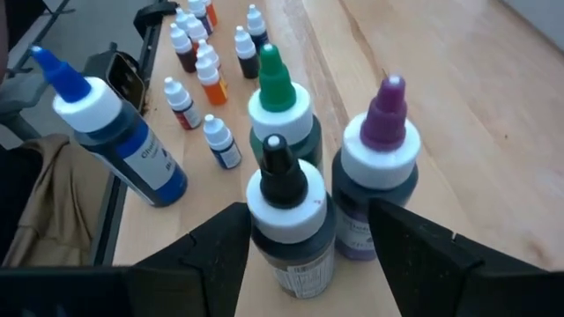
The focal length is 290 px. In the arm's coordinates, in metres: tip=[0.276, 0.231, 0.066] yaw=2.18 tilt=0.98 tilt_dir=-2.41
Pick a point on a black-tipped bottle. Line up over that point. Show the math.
Black-tipped bottle: at (287, 216)
Spot straight below the gripper: (311, 209)
Offset right in the image ~ -0.006 m
Offset up in the image ~ -0.009 m
Image right, in the arm's axes = (cos(yaw), sin(yaw)) = (cos(2.18), sin(2.18)) = (-0.572, 0.820)
Image up, in the arm's axes = (-sin(yaw), cos(yaw)) = (-0.820, -0.572)
Move = offset right * image right + offset up * image up = -0.006 * (-0.572, 0.820) + (-0.009) * (-0.820, -0.572) = (0.011, 0.000) m
Target = tip + move = (0.276, 0.231) + (0.011, 0.000) = (0.287, 0.231) m
Length of the move = sqrt(0.011**2 + 0.000**2) = 0.011 m
Already lined up (within 0.02 m)? 0.011 < 0.02, so yes
